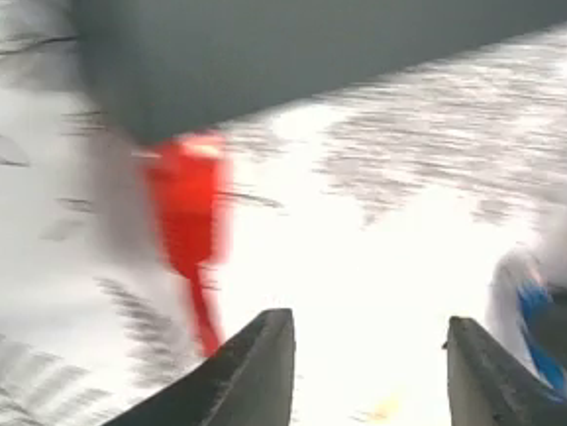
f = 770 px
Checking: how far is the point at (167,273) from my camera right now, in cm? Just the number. 16.2
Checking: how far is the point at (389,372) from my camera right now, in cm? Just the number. 22.9
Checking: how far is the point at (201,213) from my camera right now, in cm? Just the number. 14.3
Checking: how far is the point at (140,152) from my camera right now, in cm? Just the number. 14.5
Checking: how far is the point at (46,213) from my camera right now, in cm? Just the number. 14.0
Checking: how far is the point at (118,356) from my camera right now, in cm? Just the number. 16.5
